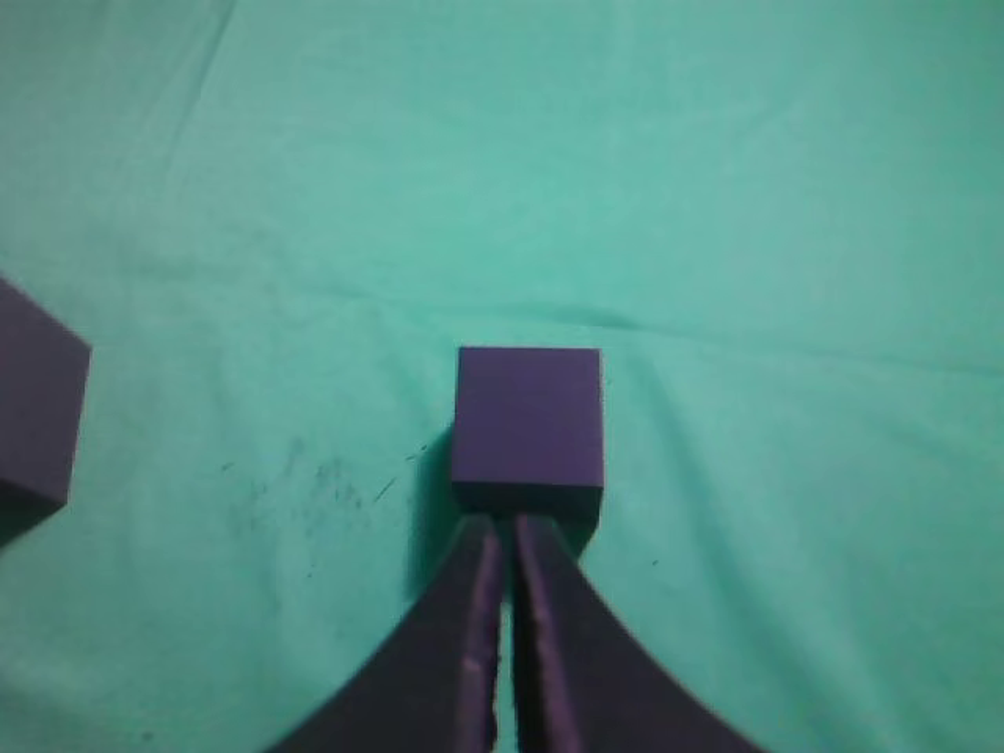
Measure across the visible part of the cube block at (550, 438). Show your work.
True size ≈ 5.4 cm
Edge pixels: (452, 436), (603, 440)
Apparent size = √((603 − 452)² + (440 − 436)²) = 151 px
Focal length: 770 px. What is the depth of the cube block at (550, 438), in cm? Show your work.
Depth = focal length × true size / apparent size = 770 × 5.4 / 151 = 27.5 cm
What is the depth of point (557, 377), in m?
0.28
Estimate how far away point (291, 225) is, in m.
0.39
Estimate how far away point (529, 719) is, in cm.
8.9
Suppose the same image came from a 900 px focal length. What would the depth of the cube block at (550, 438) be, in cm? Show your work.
Depth = focal length × true size / apparent size = 900 × 5.4 / 151 = 32.2 cm
